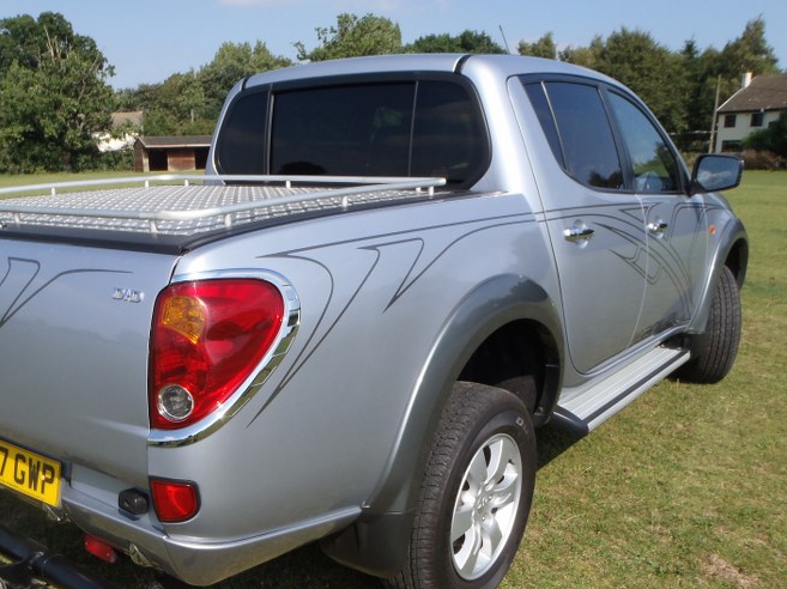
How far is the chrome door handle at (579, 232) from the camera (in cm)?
274.0
